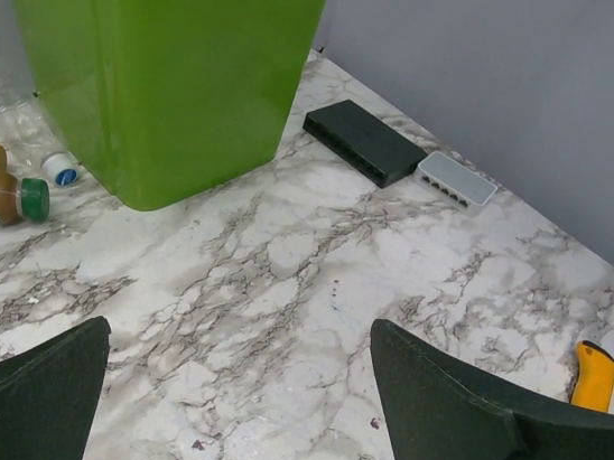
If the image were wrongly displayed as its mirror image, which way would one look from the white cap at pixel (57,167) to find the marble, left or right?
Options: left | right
left
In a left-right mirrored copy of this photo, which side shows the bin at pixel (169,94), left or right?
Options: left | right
right
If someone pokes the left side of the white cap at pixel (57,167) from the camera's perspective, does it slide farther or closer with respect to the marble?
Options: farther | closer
closer
